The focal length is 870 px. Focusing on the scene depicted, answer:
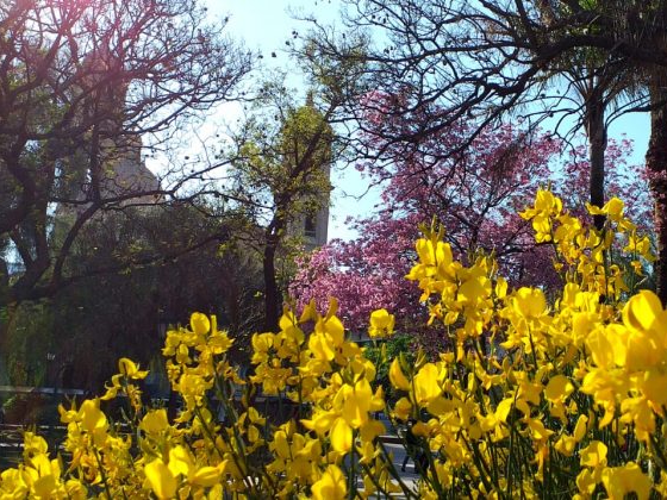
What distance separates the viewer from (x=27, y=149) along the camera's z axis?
13.4m

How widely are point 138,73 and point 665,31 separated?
6817 mm

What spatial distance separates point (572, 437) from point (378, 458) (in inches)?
14.2

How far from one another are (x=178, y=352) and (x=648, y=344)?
1.54 metres

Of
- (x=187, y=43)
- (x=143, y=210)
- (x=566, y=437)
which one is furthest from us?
(x=143, y=210)

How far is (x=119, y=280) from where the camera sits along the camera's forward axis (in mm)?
23035

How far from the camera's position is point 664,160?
31.8ft

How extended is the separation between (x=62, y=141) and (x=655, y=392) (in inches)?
467

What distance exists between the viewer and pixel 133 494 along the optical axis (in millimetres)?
2361

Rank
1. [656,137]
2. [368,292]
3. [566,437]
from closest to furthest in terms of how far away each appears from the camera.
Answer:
[566,437]
[656,137]
[368,292]

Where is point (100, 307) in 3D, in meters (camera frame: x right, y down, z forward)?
(-6.07, 1.51, 23.09)

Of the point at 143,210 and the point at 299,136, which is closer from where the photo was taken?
the point at 299,136

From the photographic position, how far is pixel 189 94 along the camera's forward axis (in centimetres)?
1206

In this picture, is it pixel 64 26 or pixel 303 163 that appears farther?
pixel 303 163

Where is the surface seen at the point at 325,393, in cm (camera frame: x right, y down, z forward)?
(-2, 29, 176)

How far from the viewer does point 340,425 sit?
1.07 meters

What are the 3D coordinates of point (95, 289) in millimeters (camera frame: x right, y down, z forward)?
(-6081, 1022, 22665)

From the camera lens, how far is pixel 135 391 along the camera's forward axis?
263 cm

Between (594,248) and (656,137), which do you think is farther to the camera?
(656,137)

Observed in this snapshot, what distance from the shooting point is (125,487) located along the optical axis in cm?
241

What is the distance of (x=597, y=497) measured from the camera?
160 cm

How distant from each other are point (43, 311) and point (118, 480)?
67.6 feet

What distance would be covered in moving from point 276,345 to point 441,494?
514mm
